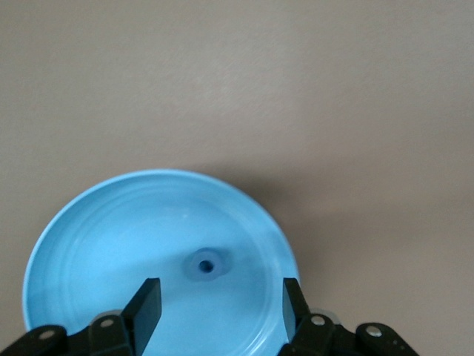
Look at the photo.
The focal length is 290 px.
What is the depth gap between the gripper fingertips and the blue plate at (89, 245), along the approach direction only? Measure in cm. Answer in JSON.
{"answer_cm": 5.1}
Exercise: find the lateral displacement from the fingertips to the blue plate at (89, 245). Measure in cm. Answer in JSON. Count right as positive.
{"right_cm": -10.2}
